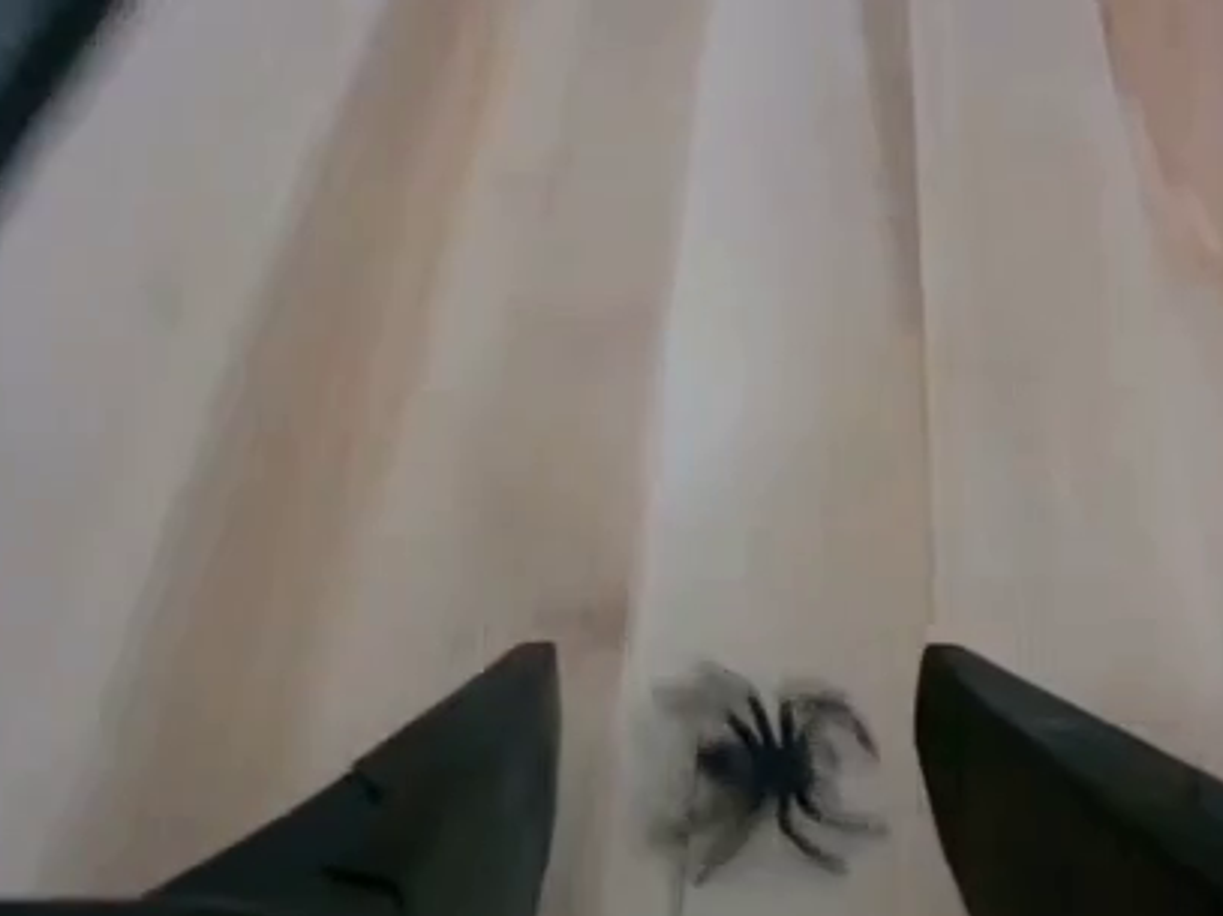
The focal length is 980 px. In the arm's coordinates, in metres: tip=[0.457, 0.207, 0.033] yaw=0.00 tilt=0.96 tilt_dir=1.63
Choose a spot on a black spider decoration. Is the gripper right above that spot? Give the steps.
Black spider decoration: pixel (767, 764)
Spot straight below the gripper: (762, 800)
Error right in the image ≈ 0.001 m
Error up in the image ≈ 0.006 m
Image right, in the arm's axes = (cos(yaw), sin(yaw)) = (cos(0.00), sin(0.00)) = (1.000, 0.000)
Image up, in the arm's axes = (-sin(yaw), cos(yaw)) = (0.000, 1.000)
Move = error right × image right + error up × image up = 0.001 × (1.000, 0.000) + 0.006 × (0.000, 1.000) = (0.001, 0.006) m
New position = tip + move = (0.457, 0.207) + (0.001, 0.006) = (0.458, 0.213) m
Distance to move = √(0.001² + 0.006²) = 0.006 m
Lined up (within 0.02 m)? 0.006 < 0.02, so yes
